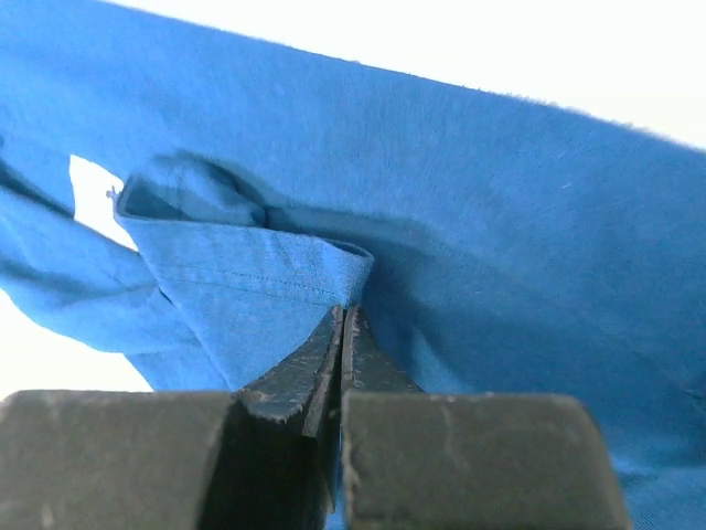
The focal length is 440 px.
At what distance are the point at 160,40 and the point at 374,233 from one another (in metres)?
0.138

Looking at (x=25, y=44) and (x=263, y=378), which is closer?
(x=263, y=378)

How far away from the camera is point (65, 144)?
251 mm

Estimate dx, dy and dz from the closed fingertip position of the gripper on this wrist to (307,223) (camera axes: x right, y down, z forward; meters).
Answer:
(-0.016, -0.034, 0.020)

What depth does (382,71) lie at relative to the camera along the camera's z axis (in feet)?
0.461

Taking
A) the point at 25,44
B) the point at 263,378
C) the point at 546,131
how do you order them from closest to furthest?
1. the point at 263,378
2. the point at 546,131
3. the point at 25,44

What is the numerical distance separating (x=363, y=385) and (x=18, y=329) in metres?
0.436

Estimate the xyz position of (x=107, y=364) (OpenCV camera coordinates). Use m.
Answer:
(-0.186, 0.075, 0.314)

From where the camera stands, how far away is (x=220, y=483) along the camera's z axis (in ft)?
0.110

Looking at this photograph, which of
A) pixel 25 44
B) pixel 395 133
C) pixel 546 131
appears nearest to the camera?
pixel 546 131

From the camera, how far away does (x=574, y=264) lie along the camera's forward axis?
12.2cm

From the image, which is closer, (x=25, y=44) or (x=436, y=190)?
(x=436, y=190)

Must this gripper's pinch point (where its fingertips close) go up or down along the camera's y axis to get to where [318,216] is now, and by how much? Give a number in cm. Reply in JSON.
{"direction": "up", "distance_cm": 3.6}

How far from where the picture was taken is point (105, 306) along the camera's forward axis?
0.229 meters

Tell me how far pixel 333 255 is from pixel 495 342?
63mm

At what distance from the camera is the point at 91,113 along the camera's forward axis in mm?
227

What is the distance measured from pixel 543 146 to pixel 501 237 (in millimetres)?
28

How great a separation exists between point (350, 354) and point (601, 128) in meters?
0.088

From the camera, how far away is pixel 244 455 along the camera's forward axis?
0.039m

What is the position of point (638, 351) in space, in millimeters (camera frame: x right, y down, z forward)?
(78, 25, 121)

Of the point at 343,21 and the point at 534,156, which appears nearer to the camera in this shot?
the point at 534,156

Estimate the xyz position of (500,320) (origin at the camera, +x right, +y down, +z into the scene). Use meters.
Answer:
(0.045, 0.019, 0.140)

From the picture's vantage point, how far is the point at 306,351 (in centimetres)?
10.2

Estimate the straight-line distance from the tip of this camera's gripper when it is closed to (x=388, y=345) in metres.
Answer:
0.026

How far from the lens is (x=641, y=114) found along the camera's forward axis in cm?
11.5

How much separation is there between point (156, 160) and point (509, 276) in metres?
0.159

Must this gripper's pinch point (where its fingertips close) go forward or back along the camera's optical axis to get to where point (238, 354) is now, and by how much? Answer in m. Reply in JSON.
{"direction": "forward", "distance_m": 0.039}
